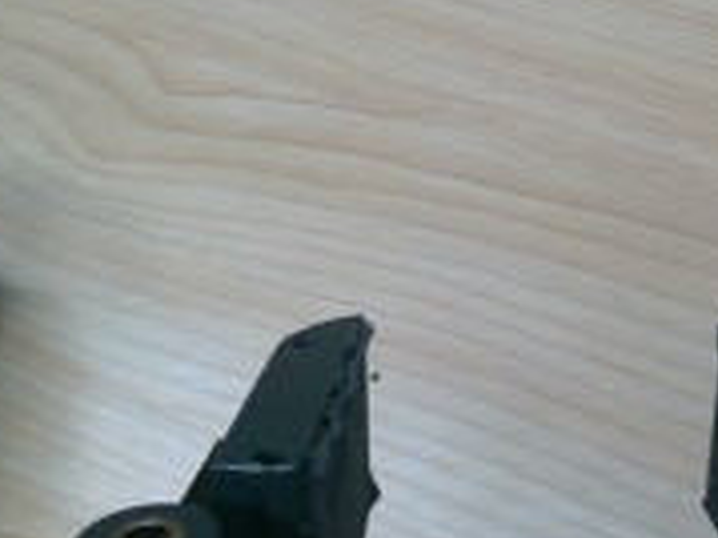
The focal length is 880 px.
<question>does the camera sit more than 44 centimeters from the spot at pixel (x=383, y=222)</question>
<answer>no</answer>
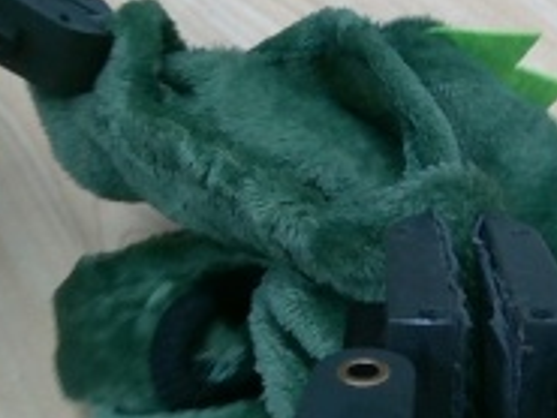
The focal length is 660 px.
<question>does the camera sit more than 20 centimeters from the spot at pixel (x=459, y=70)</question>
<answer>no</answer>
